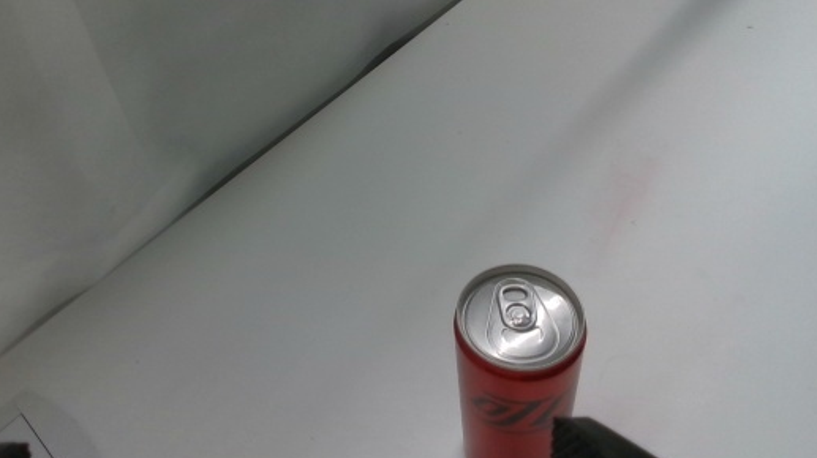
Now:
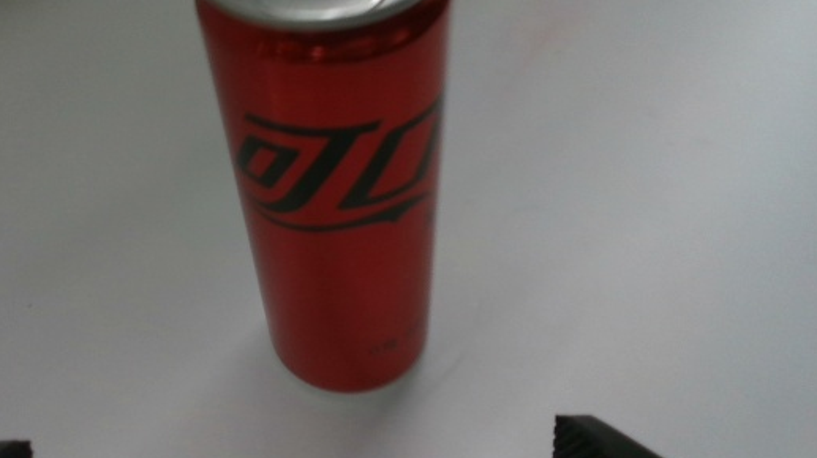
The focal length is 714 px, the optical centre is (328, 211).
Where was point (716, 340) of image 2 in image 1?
[758, 436]
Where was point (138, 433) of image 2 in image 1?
out of view
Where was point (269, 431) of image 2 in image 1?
out of view
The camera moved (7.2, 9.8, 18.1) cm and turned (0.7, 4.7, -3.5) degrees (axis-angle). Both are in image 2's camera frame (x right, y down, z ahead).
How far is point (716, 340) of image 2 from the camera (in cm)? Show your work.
In image 1: (758, 436)
Lens distortion: small
Without the rotation = (758, 436) rotated by (-0.7, -4.7, 3.5) degrees = (669, 459)
Shift in y = 459 - 340 = 119 px
Pixels from centre = 459 - 211 = 248 px
Depth = (focal length × move down - pixels from centre × move ahead) / shift = (714 × 9.8 - 248 × 18.1) / 119 = (6997.2 - 4488.8) / 119 = 2508.4 / 119 = 21.1 cm
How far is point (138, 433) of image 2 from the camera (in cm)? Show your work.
In image 1: out of view, so can't triangulate
Depth by eye ≈ 21.5 cm
